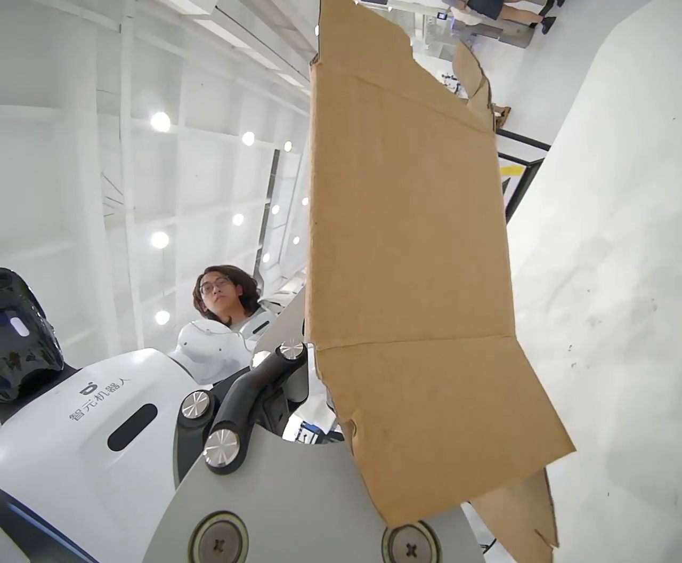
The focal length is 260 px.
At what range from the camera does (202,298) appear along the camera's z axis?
1.047 m

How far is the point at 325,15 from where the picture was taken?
0.402 feet

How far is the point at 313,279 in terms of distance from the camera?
10.2 cm

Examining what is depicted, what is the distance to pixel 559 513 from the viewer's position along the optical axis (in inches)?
7.31

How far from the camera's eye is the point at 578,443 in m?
0.198
